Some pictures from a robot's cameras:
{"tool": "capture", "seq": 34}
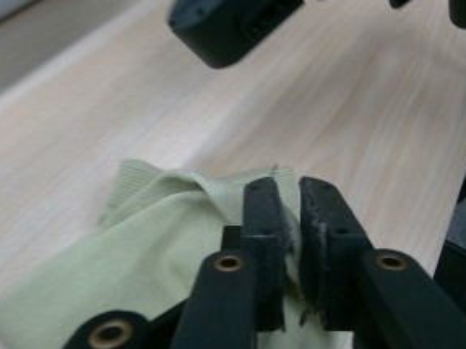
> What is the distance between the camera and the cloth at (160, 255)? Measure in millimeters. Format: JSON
{"answer_mm": 108}
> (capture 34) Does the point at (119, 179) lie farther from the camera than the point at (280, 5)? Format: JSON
{"answer": true}
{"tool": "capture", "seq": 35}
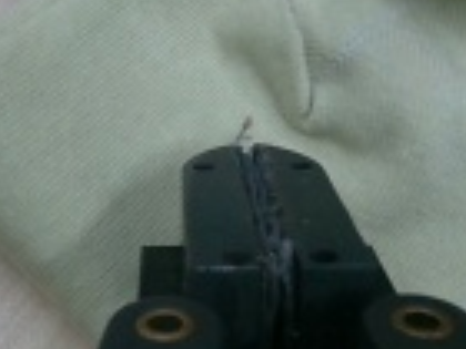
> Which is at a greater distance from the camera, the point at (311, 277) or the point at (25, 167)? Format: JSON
{"answer": "point at (25, 167)"}
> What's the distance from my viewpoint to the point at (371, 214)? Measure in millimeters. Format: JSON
{"answer_mm": 110}
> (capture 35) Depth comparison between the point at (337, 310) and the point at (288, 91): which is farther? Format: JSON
{"answer": "point at (288, 91)"}
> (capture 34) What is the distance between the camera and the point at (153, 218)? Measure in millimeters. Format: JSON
{"answer_mm": 109}
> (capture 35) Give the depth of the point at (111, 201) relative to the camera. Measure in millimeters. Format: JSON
{"answer_mm": 101}
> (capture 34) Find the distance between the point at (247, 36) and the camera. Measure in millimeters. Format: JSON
{"answer_mm": 112}
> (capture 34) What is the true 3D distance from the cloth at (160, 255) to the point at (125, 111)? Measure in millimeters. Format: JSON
{"answer_mm": 81}
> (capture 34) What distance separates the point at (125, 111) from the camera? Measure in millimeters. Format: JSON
{"answer_mm": 164}
